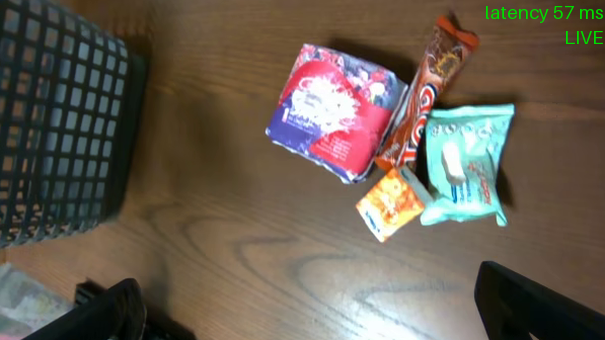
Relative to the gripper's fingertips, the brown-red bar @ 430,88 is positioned five inches right, one inch up and eleven inches forward.
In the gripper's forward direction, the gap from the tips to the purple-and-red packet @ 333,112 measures eleven inches.
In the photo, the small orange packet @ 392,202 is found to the right of the gripper.
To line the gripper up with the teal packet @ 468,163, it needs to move six inches right.
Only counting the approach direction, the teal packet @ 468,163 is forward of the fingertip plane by nine inches.
